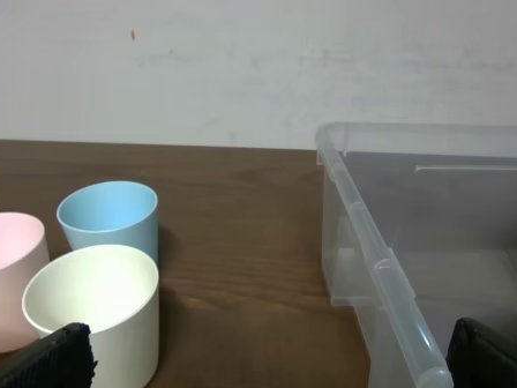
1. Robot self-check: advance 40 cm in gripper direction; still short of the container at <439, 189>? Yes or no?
No.
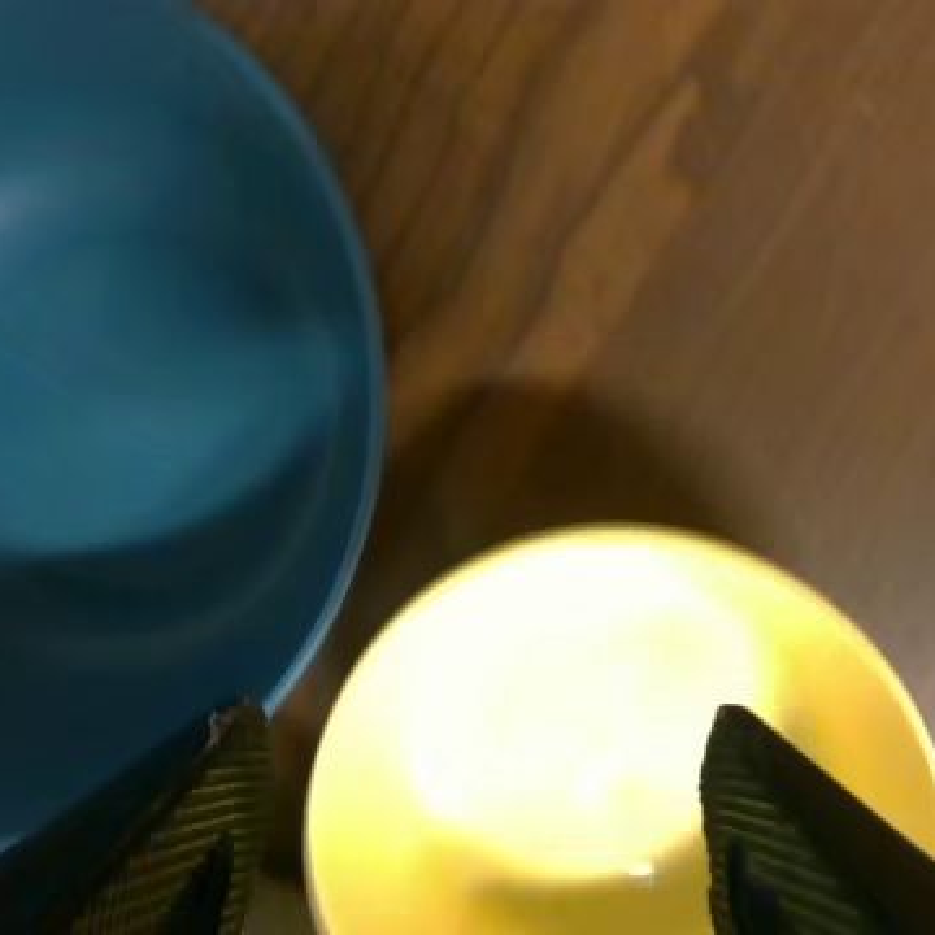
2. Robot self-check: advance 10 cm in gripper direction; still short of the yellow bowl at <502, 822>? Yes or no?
No.
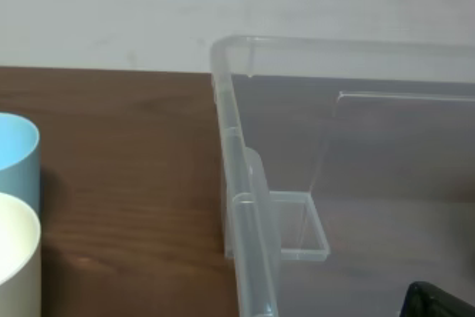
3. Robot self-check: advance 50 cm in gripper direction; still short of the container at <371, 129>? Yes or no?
No.
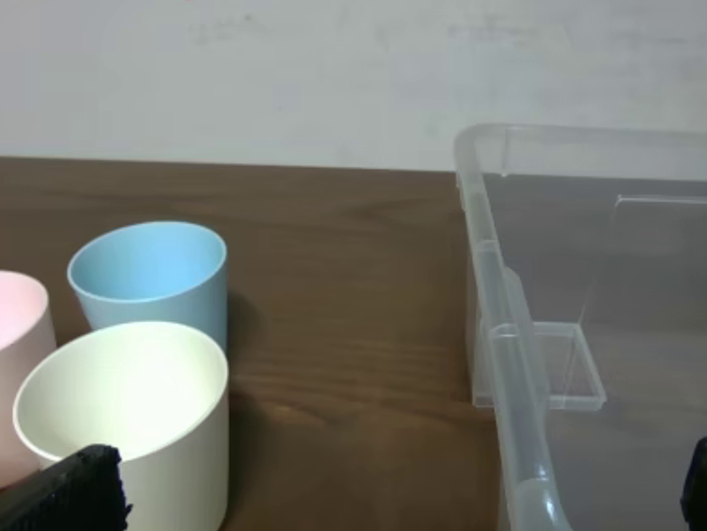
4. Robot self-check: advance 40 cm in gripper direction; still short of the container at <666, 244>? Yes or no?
No.
